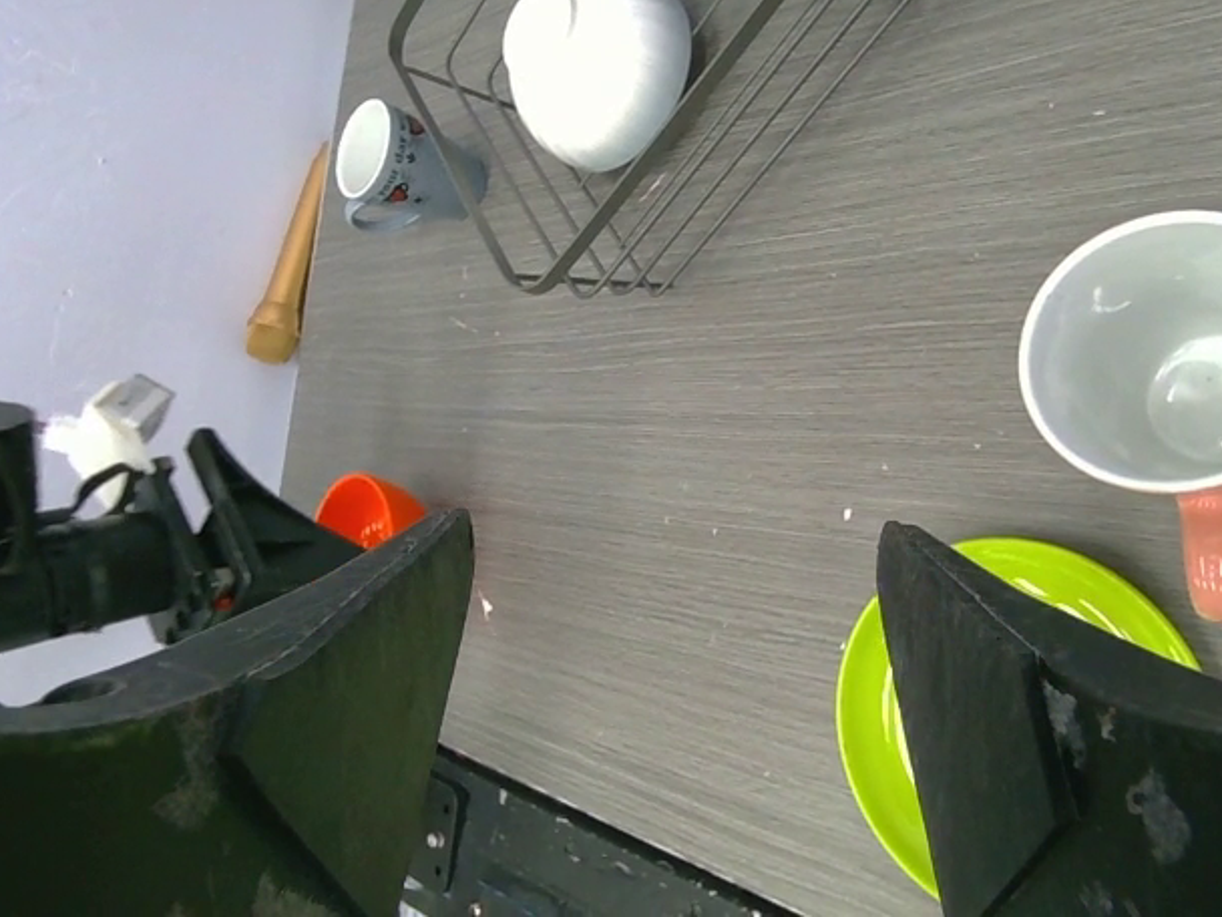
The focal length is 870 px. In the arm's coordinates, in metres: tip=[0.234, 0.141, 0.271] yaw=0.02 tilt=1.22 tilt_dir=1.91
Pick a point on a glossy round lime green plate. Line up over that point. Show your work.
Glossy round lime green plate: at (1046, 570)
Spot straight below the gripper: (1103, 589)
Offset right in the picture ≈ -0.017 m
Offset up in the picture ≈ 0.007 m
Picture right, in the arm's axes = (cos(yaw), sin(yaw)) = (cos(0.02), sin(0.02)) = (1.000, 0.020)
Picture up, in the arm's axes = (-sin(yaw), cos(yaw)) = (-0.020, 1.000)
Move = offset right × picture right + offset up × picture up = -0.017 × (1.000, 0.020) + 0.007 × (-0.020, 1.000) = (-0.017, 0.007) m
Goal = tip + move = (0.234, 0.141) + (-0.017, 0.007) = (0.217, 0.148) m
Distance to move = √((-0.017)² + 0.007²) = 0.018 m
Lined up already (within 0.02 m)? 0.018 < 0.02, so yes
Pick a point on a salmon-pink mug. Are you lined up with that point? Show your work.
Salmon-pink mug: at (1180, 344)
Spot straight below the gripper: (1103, 589)
Offset right in the picture ≈ 0.040 m
Offset up in the picture ≈ 0.088 m
Picture right, in the arm's axes = (cos(yaw), sin(yaw)) = (cos(0.02), sin(0.02)) = (1.000, 0.020)
Picture up, in the arm's axes = (-sin(yaw), cos(yaw)) = (-0.020, 1.000)
Move = offset right × picture right + offset up × picture up = 0.040 × (1.000, 0.020) + 0.088 × (-0.020, 1.000) = (0.038, 0.089) m
Goal = tip + move = (0.234, 0.141) + (0.038, 0.089) = (0.272, 0.230) m
Distance to move = √(0.038² + 0.089²) = 0.097 m
Lined up (within 0.02 m)? 0.097 ≥ 0.02, so no
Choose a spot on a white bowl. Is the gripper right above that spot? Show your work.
White bowl: at (595, 31)
Spot straight below the gripper: (1103, 589)
Offset right in the picture ≈ -0.203 m
Offset up in the picture ≈ 0.296 m
Picture right, in the arm's axes = (cos(yaw), sin(yaw)) = (cos(0.02), sin(0.02)) = (1.000, 0.020)
Picture up, in the arm's axes = (-sin(yaw), cos(yaw)) = (-0.020, 1.000)
Move = offset right × picture right + offset up × picture up = -0.203 × (1.000, 0.020) + 0.296 × (-0.020, 1.000) = (-0.209, 0.292) m
Goal = tip + move = (0.234, 0.141) + (-0.209, 0.292) = (0.025, 0.433) m
Distance to move = √((-0.209)² + 0.292²) = 0.359 m
Lined up (within 0.02 m)? 0.359 ≥ 0.02, so no
